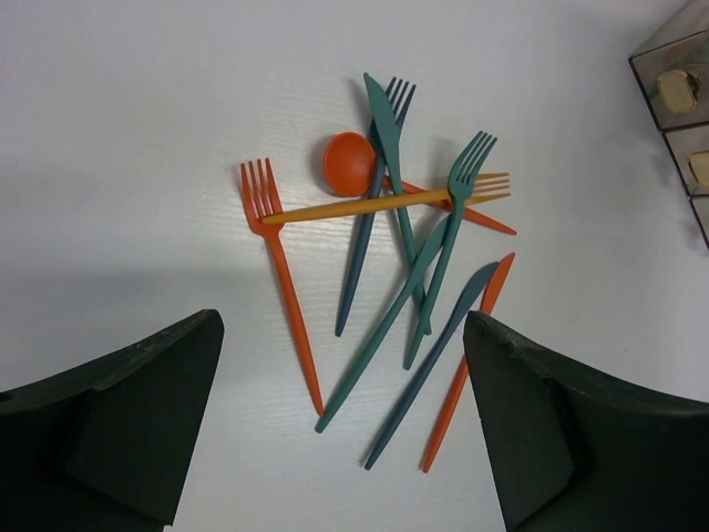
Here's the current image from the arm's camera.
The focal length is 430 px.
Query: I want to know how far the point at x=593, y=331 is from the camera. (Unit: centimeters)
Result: 39.9 centimeters
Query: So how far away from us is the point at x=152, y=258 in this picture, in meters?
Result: 0.252 meters
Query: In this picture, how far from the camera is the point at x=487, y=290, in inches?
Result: 13.6 inches
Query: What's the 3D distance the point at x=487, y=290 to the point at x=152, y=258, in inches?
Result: 9.6 inches
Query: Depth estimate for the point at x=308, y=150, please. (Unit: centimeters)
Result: 28.0 centimeters
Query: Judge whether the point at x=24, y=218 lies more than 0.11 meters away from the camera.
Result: yes
